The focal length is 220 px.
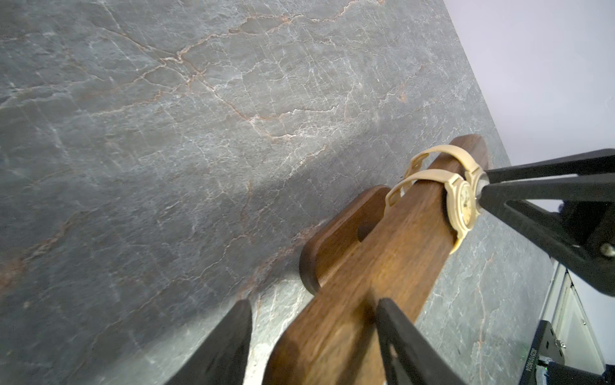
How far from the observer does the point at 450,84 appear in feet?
1.320

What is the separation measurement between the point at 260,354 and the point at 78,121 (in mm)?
178

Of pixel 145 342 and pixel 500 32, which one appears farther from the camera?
pixel 500 32

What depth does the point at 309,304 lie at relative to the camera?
88 mm

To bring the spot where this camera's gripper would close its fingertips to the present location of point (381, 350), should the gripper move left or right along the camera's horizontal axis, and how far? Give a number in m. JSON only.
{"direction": "right", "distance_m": 0.030}

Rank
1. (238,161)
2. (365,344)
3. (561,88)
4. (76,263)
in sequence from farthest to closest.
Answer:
(561,88) > (238,161) > (76,263) > (365,344)

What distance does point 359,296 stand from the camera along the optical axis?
0.092 metres

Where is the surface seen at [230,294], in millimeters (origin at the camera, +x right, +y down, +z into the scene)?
(-54, 67, 147)

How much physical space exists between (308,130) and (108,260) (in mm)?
170

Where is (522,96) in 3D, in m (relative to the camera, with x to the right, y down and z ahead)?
(0.445, -0.183, 0.451)

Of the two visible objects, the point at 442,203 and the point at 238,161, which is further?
the point at 238,161

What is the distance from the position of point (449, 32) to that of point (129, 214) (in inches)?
24.65

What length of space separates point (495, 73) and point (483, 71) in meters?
0.022

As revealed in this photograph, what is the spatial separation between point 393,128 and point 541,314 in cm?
42.6

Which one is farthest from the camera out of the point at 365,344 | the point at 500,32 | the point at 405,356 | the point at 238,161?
the point at 500,32

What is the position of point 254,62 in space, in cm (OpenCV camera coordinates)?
(-5.1, -10.9, 19.8)

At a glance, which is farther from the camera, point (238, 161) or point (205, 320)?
point (238, 161)

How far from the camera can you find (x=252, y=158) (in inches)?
6.92

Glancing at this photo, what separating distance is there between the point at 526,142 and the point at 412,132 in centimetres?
35.8

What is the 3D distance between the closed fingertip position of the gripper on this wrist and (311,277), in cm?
7.4

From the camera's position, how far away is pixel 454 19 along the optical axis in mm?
497

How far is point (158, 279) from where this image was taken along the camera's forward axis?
0.129 metres

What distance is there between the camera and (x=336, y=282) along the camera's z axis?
9.4 cm

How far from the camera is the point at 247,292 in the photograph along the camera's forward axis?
0.152 m

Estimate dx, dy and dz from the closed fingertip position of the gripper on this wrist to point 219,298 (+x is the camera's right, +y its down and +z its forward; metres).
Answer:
(-0.060, 0.017, 0.048)

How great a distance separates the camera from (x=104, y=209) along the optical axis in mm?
125

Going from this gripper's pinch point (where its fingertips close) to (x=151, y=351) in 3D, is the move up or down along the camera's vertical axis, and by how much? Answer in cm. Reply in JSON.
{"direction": "down", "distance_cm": 3.5}
